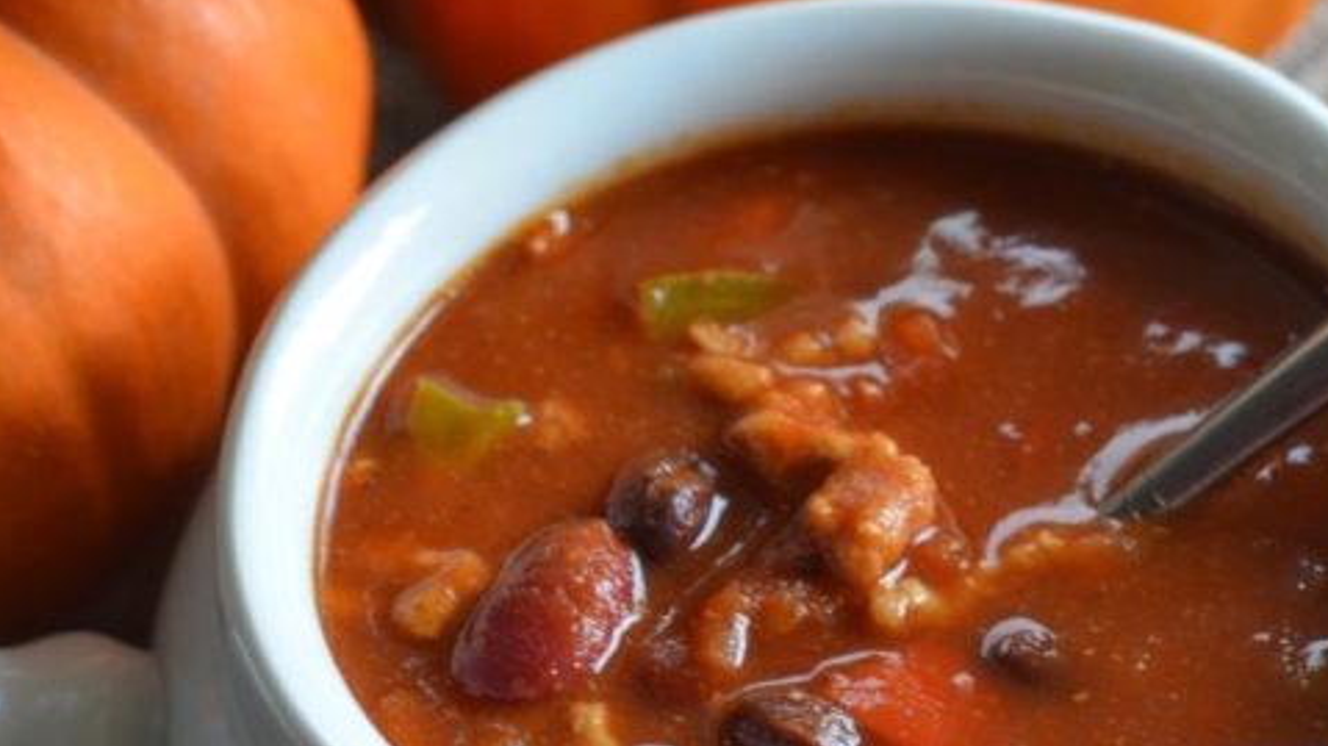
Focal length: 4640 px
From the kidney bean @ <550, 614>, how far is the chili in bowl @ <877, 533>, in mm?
30 mm
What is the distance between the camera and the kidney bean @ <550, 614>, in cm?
40.8 cm
